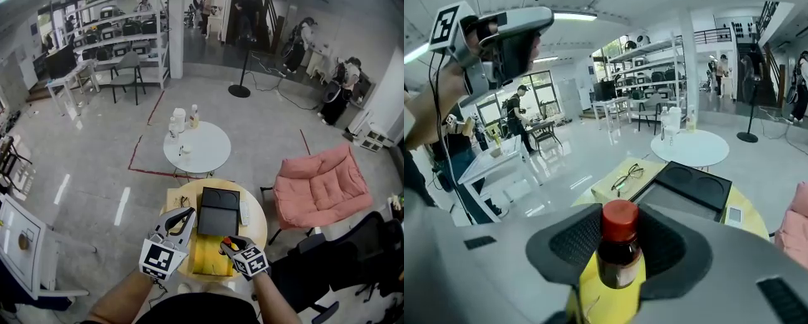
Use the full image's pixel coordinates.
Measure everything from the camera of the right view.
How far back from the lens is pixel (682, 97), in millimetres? 2279 millimetres.
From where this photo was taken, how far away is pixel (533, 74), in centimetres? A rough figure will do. 456 centimetres.
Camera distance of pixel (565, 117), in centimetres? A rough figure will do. 563 centimetres.
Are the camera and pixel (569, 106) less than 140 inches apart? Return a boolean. False
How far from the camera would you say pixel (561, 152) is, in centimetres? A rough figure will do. 293 centimetres.
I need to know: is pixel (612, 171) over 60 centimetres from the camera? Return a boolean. False
